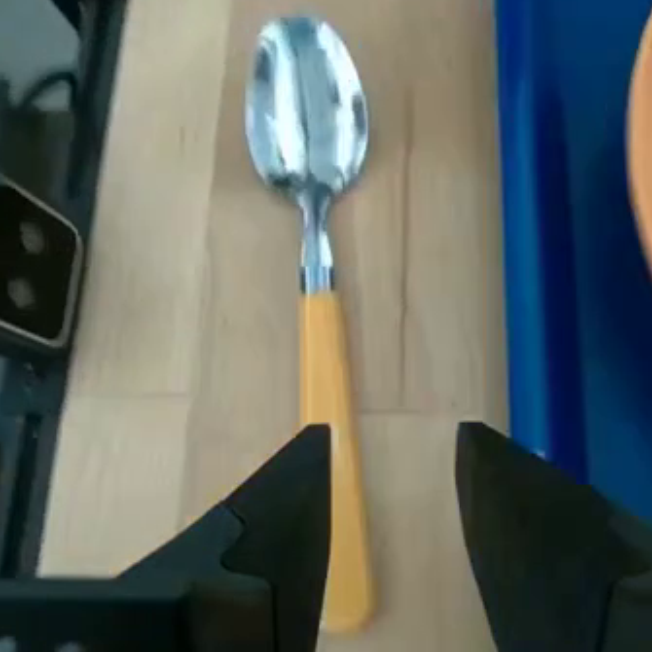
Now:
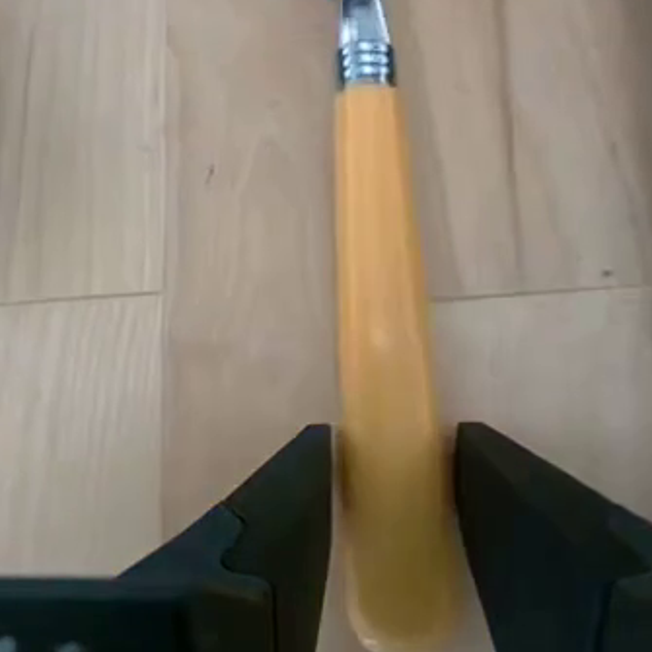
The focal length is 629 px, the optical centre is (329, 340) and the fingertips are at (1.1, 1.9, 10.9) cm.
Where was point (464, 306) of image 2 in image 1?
[372, 418]
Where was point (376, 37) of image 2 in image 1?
[323, 263]
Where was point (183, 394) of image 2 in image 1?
[197, 461]
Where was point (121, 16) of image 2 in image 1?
[180, 230]
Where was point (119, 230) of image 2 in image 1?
[167, 356]
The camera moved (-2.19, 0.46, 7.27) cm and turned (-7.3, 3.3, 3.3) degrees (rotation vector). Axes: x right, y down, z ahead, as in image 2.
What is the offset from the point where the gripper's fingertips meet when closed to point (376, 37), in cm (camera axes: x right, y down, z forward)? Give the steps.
Match in image 1: (323, 263)
Lens distortion: small
Without the rotation = (323, 263) rotated by (7.3, -3.3, -3.3) degrees = (279, 181)
Shift in y = 181 - 37 = 144 px
Pixels from centre = 181 - 340 = -159 px
Depth = (focal length * move down - pixels from centre * move ahead) / shift = (629 * 0.46 - (-159) * 7.27) / 144 = (289.34 - (-1155.93)) / 144 = 1445.27 / 144 = 10.0 cm
Right of the camera = (x - centre x) * depth / focal length = (376 - 329) * 10.0 / 629 = 0.7 cm
Down from the camera = (y - centre y) * depth / focal length = (37 - 340) * 10.0 / 629 = -4.8 cm
Offset = (right, down, depth) - fingertips = (0.7, -4.8, 10.0) - (1.1, 1.9, 10.9) = (-0.4, -6.7, -0.9) cm
If I closed now, would that point be between the fingertips? no
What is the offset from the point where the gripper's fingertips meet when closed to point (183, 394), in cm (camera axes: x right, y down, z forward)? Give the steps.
Match in image 1: (197, 461)
Lens distortion: small
Without the rotation = (197, 461) rotated by (7.3, -3.3, -3.3) degrees = (166, 389)
Shift in x = 166 - 183 = -17 px
Pixels from centre = 166 - 329 = -163 px
Depth = (focal length * move right - pixels from centre * move ahead) / shift = (629 * (-2.19) - (-163) * 7.27) / (-17) = (-1377.51 - (-1185.01)) / (-17) = -192.5 / (-17) = 11.3 cm
Right of the camera = (x - centre x) * depth / focal length = (183 - 329) * 11.3 / 629 = -2.6 cm
Down from the camera = (y - centre y) * depth / focal length = (394 - 340) * 11.3 / 629 = 1.0 cm
Offset = (right, down, depth) - fingertips = (-2.6, 1.0, 11.3) - (1.1, 1.9, 10.9) = (-3.7, -0.9, 0.4) cm
If I closed now, would that point be between the fingertips? maybe
